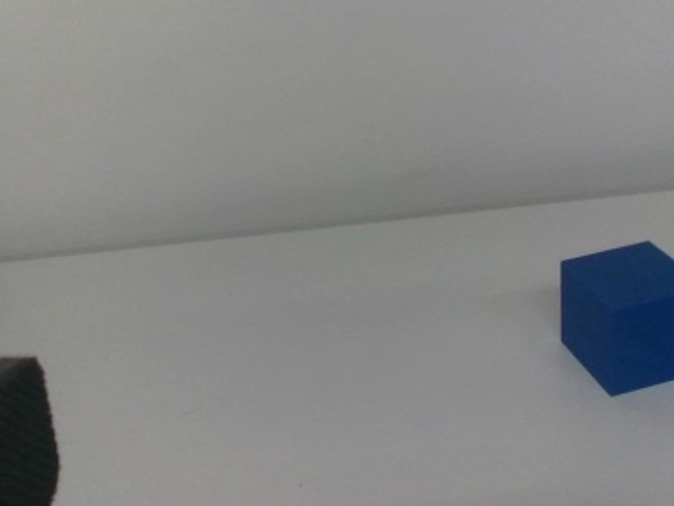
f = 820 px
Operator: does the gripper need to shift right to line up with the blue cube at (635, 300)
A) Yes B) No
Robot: A
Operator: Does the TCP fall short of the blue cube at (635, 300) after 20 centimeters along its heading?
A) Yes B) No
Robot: A
